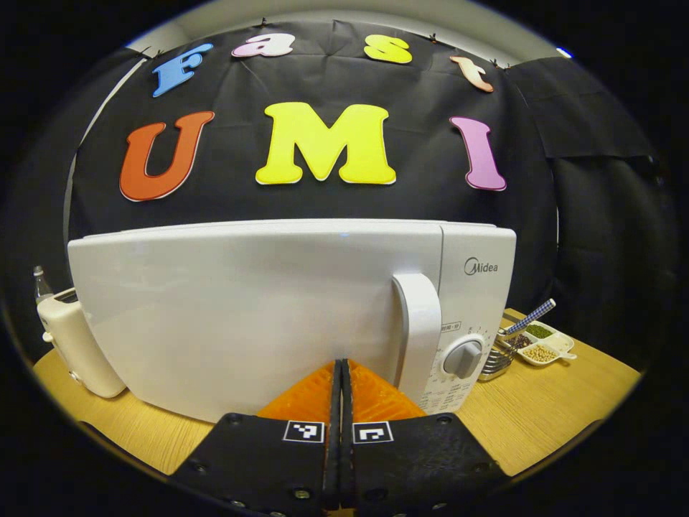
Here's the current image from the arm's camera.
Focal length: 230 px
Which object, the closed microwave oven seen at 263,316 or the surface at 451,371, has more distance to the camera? surface at 451,371
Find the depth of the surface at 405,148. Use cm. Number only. 52.5
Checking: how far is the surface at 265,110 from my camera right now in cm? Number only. 46.2
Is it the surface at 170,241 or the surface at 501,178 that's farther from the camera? surface at 501,178
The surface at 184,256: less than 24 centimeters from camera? yes
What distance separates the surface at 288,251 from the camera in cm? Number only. 12.1
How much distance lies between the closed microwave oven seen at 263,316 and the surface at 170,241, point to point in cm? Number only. 7.8
